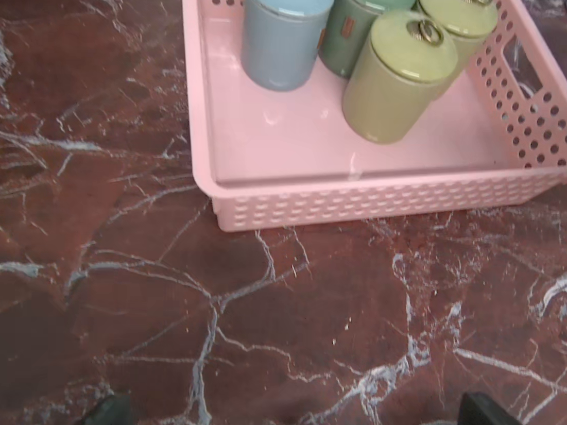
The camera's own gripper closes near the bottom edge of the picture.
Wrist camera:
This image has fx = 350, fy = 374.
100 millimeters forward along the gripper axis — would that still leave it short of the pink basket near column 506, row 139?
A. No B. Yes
B. Yes
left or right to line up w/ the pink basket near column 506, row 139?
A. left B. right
B. right
